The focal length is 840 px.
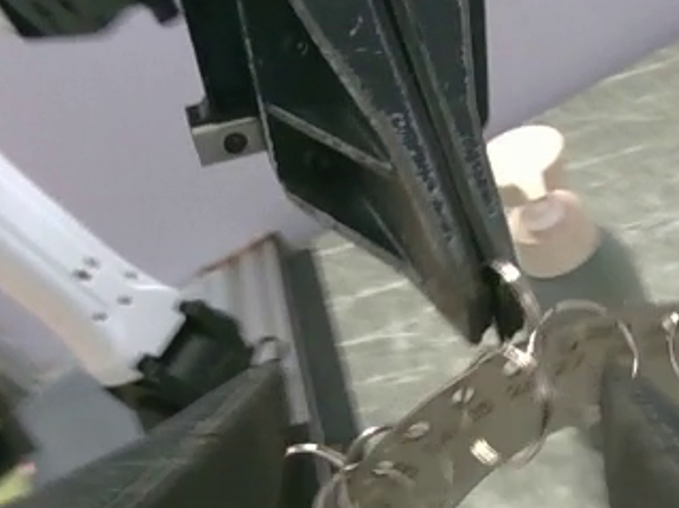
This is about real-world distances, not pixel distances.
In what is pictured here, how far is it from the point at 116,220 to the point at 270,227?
0.149 metres

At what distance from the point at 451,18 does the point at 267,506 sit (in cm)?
10.1

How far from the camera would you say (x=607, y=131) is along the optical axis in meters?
0.751

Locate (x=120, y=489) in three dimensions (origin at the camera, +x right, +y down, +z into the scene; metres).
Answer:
(-0.023, 0.025, 0.093)

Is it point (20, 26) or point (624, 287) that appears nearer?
point (20, 26)

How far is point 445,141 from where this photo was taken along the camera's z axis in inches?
6.51

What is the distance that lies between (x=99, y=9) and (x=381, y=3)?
162 millimetres

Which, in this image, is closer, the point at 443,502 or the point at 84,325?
the point at 443,502

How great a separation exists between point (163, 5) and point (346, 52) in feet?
0.487

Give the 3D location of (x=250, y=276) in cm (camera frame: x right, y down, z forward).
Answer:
(-8.6, 2.3, 86.2)

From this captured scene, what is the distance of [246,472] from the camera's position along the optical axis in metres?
0.121

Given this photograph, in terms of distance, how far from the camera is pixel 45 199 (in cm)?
53.6

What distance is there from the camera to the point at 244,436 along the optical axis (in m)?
0.121

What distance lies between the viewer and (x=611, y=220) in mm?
660

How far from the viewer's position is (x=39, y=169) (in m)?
0.821

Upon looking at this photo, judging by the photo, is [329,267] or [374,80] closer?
[374,80]

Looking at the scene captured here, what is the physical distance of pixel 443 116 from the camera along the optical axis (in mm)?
165
